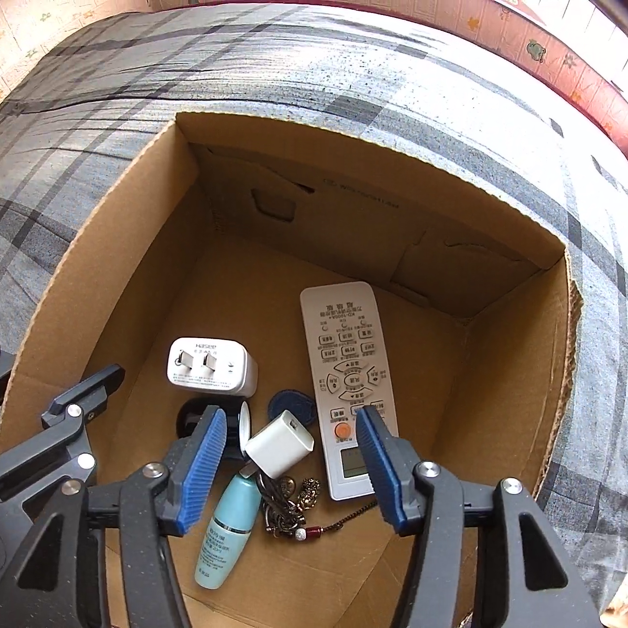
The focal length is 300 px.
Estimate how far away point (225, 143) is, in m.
0.132
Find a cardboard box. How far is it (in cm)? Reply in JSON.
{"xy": [232, 214], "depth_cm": 19.5}
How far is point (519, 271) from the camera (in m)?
0.122
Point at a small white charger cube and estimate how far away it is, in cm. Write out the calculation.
Position in the image: (205, 365)
Edge pixels: (210, 392), (215, 338)
Size in pixels = √((215 - 210)² + (392 - 338)²) = 54 px
True size ≈ 2.8 cm
Depth = focal length · true size / size in pixels = 300 · 2.8 / 54 = 15.6 cm
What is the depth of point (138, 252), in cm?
13.8
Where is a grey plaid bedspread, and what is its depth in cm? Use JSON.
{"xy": [481, 125], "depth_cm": 26.4}
